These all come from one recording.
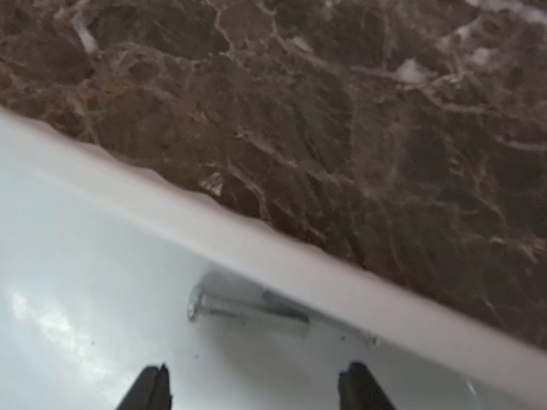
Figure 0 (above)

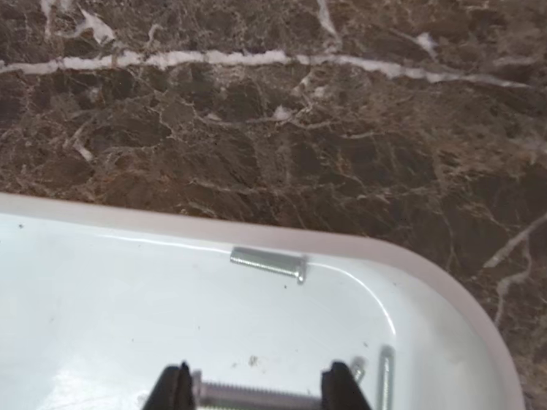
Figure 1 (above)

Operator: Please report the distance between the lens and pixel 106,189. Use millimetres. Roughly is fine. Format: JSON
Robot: {"estimate_mm": 187}
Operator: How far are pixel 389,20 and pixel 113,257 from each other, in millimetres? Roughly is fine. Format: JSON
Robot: {"estimate_mm": 161}
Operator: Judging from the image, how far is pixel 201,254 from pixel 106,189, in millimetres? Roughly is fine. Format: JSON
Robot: {"estimate_mm": 53}
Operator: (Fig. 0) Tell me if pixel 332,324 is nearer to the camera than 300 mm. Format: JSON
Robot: {"estimate": true}
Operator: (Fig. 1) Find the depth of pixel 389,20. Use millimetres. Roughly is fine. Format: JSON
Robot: {"estimate_mm": 185}
